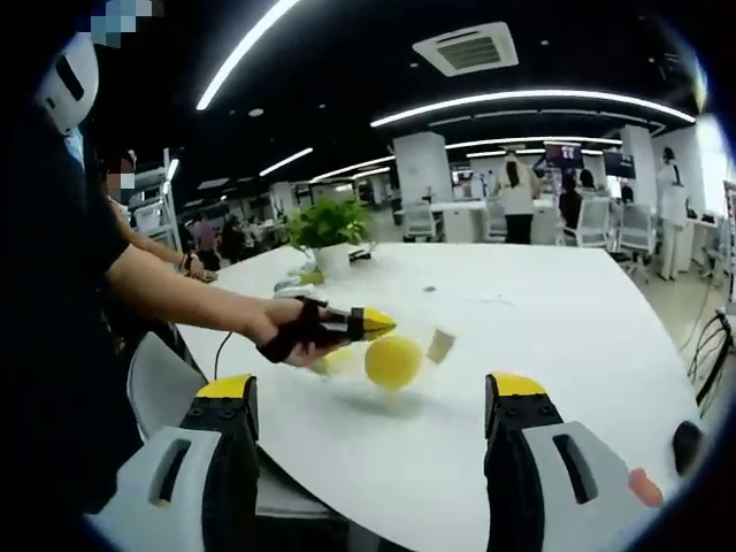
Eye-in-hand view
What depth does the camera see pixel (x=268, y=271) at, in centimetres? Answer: 128.8cm
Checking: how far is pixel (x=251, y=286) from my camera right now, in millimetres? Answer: 1051mm
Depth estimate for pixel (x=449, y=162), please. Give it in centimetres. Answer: 517.7cm
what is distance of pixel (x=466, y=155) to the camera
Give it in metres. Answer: 5.162m
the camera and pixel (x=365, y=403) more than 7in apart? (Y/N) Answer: Y
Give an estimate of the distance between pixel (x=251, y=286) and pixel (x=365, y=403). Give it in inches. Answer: 35.9in
